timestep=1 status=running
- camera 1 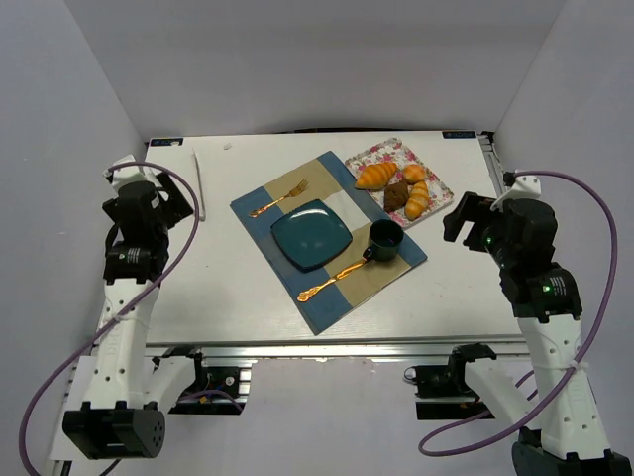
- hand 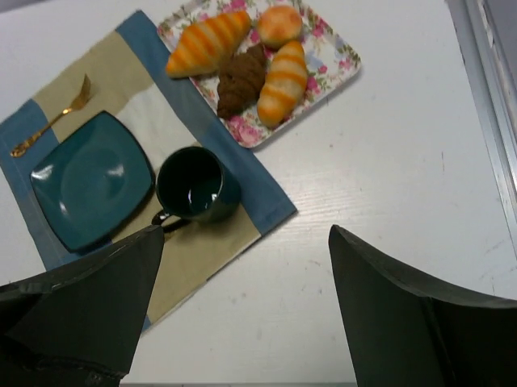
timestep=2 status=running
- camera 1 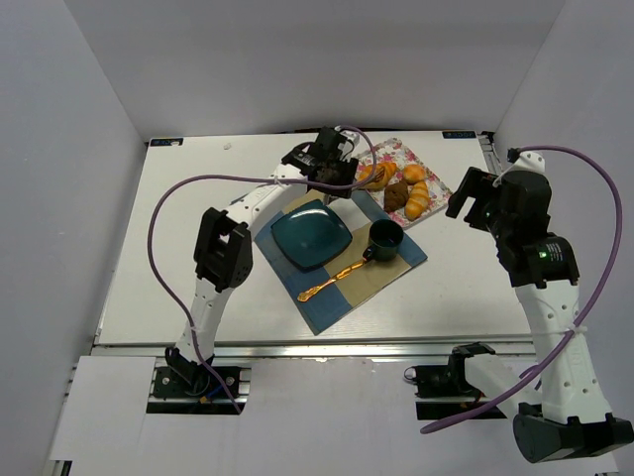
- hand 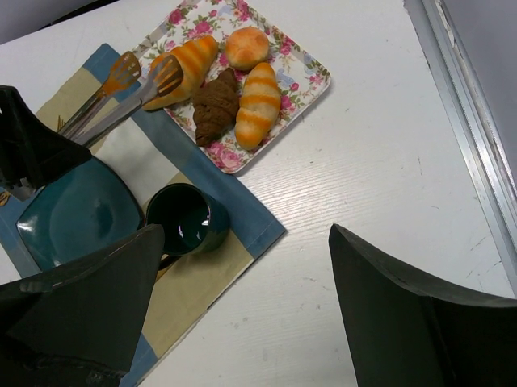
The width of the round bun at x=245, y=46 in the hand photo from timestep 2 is seven centimetres.
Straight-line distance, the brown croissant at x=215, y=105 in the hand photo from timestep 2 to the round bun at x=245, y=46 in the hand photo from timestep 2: ten centimetres.
